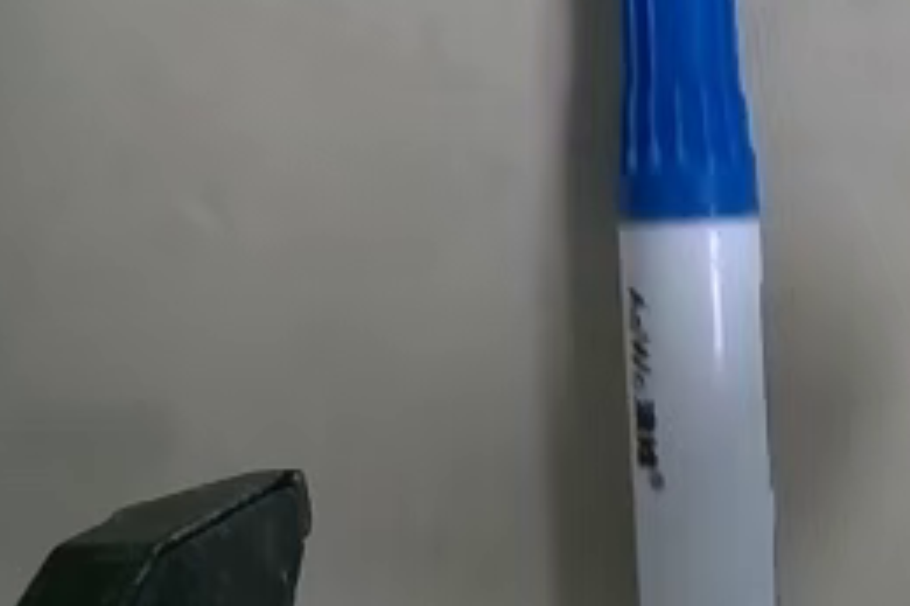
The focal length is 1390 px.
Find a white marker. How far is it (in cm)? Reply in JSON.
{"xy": [684, 124], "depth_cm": 12.6}
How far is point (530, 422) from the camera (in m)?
0.14
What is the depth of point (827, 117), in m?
0.14
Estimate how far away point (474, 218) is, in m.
0.14
